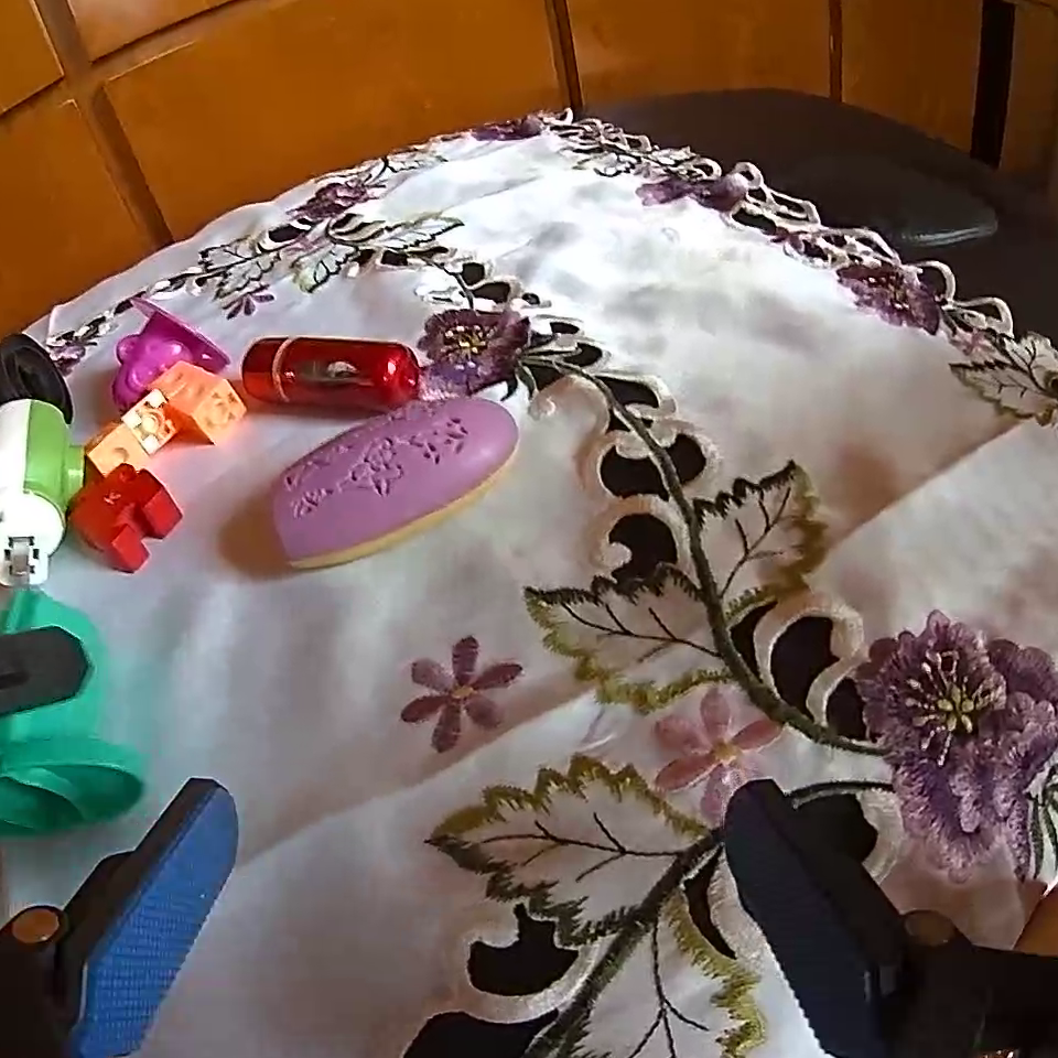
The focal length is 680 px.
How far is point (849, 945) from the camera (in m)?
0.065
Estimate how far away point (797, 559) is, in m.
0.159
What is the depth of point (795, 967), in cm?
7.8
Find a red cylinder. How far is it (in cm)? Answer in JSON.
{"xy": [337, 373], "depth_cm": 22.6}
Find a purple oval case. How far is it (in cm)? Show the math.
Position in the image: (398, 473)
Edges: (278, 534), (510, 415)
Apparent size = sqrt((510 - 278)**2 + (534 - 415)**2) = 261 px
Physical size ~ 7.2 cm
Depth = focal length * physical size / apparent size = 680 * 7.2 / 261 = 18.8 cm
